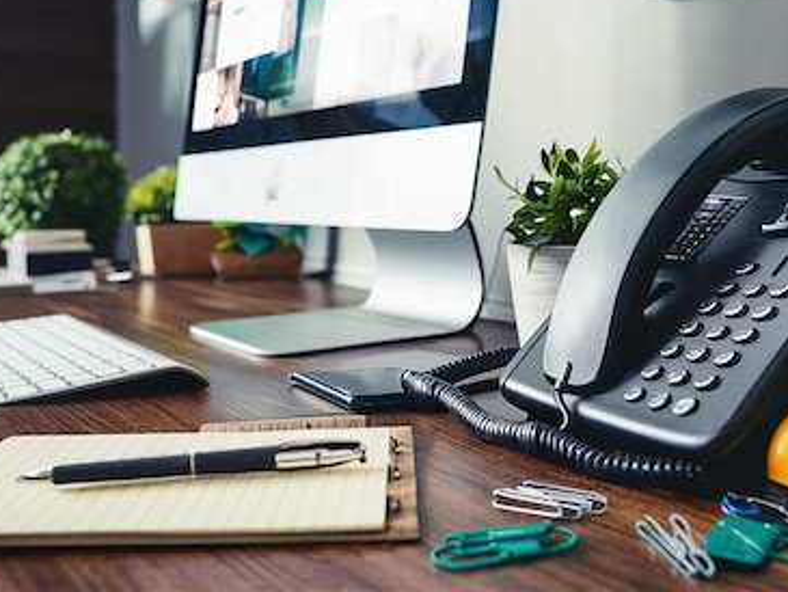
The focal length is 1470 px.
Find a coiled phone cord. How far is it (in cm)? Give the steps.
Position in the image: (540, 431)
Opposite edges: (404, 372), (689, 487)
Span in pixels = sqrt((689 - 404)**2 + (487 - 372)**2) = 307 px
True span ~ 13.0 cm
Depth = focal length * true span / span in pixels = 1470 * 13.0 / 307 = 62.2 cm
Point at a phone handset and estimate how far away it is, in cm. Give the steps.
Position in the image: (661, 219)
Opposite edges: (542, 368), (780, 89)
Span in pixels = sqrt((780 - 542)**2 + (368 - 89)**2) = 367 px
True span ~ 16.0 cm
Depth = focal length * true span / span in pixels = 1470 * 16.0 / 367 = 64.1 cm
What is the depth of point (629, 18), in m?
1.04
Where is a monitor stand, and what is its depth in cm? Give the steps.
Position in the image: (389, 307)
Opposite edges: (197, 338), (480, 266)
Span in pixels = sqrt((480 - 197)**2 + (338 - 266)**2) = 292 px
True span ~ 20.7 cm
Depth = focal length * true span / span in pixels = 1470 * 20.7 / 292 = 104.2 cm
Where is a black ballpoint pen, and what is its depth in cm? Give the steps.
Position in the image: (210, 463)
Opposite edges: (20, 476), (365, 450)
Span in pixels = sqrt((365 - 20)**2 + (476 - 450)**2) = 346 px
True span ~ 13.8 cm
Depth = focal length * true span / span in pixels = 1470 * 13.8 / 346 = 58.6 cm
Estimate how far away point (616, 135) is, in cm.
106.0
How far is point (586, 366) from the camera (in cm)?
61.6
